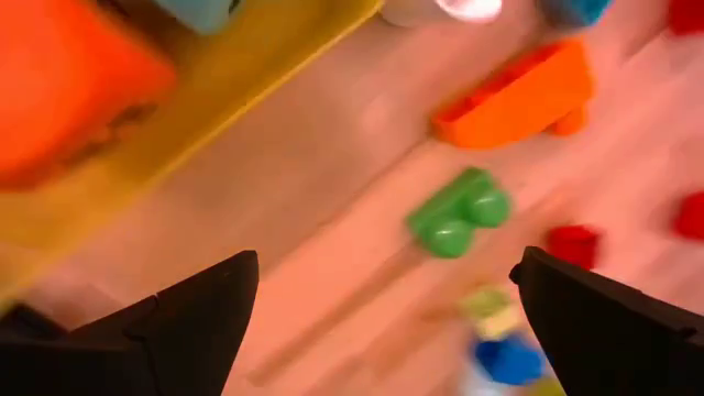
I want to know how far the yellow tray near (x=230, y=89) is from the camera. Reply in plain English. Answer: From where the picture was taken, the yellow tray near (x=230, y=89) is about 20.2 cm away.
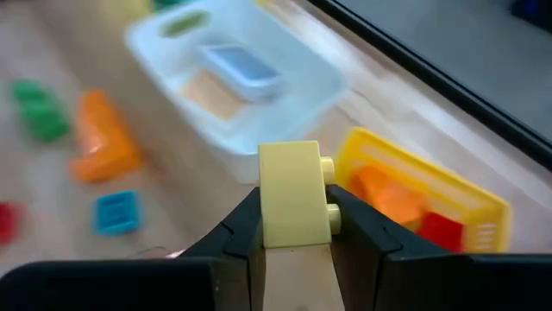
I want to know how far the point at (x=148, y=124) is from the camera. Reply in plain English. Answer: From where the picture was taken, the point at (x=148, y=124) is about 32.2 cm away.
